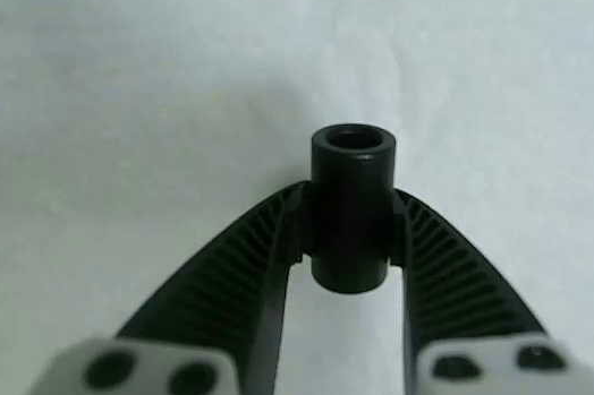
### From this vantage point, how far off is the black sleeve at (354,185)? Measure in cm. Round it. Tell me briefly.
Maybe 12 cm.

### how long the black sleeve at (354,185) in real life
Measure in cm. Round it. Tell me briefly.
It comes to about 4 cm.

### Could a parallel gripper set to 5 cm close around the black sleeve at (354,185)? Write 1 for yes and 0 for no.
1

